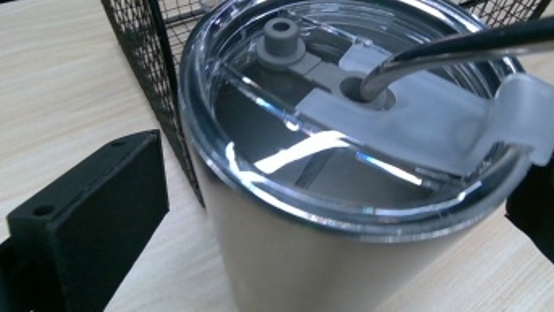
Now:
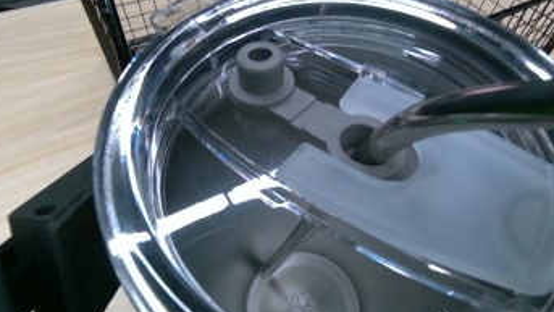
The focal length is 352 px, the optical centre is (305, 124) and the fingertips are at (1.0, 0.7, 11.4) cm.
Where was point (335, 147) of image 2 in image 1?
[336, 91]
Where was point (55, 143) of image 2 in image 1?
[76, 121]
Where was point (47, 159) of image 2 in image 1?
[69, 135]
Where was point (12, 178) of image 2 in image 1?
[39, 152]
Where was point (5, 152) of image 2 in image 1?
[30, 130]
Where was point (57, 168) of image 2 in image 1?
[79, 144]
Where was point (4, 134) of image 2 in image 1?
[27, 114]
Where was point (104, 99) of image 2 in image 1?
[117, 81]
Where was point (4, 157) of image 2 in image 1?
[29, 134]
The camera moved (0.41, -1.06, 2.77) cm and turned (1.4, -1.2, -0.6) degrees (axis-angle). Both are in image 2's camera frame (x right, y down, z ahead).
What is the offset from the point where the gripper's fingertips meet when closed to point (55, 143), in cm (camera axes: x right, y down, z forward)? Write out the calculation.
Same point in image 1: (76, 121)
Lens distortion: small
Without the rotation = (76, 121) rotated by (-1.4, 1.2, 0.6) degrees = (86, 127)
Shift in x = 86 - 55 = 31 px
Pixels from centre = 86 - 305 = -219 px
Depth = (focal length · move right - pixels from centre · move ahead) / shift = (352 · 0.41 - (-219) · 2.77) / 31 = (144.32 - (-606.63)) / 31 = 750.95 / 31 = 24.2 cm
Right of the camera ≈ -17.4 cm
Down from the camera ≈ 1.3 cm
From the fingertips = (right, down, depth) - fingertips = (-17.4, 1.3, 24.2) - (1.0, 0.7, 11.4) = (-18.4, 0.6, 12.8) cm
Between the fingers? no
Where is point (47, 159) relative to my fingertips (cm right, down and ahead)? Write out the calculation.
Same point in image 1: (69, 135)
Lens distortion: small
Without the rotation = (69, 135) rotated by (-1.4, 1.2, 0.6) degrees = (79, 141)
Shift in x = 79 - 47 = 32 px
Pixels from centre = 79 - 305 = -226 px
Depth = (focal length · move right - pixels from centre · move ahead) / shift = (352 · 0.41 - (-226) · 2.77) / 32 = (144.32 - (-626.02)) / 32 = 770.34 / 32 = 24.1 cm
Right of the camera ≈ -17.9 cm
Down from the camera ≈ 2.4 cm
From the fingertips = (right, down, depth) - fingertips = (-17.9, 2.4, 24.1) - (1.0, 0.7, 11.4) = (-18.9, 1.7, 12.7) cm
Between the fingers? no
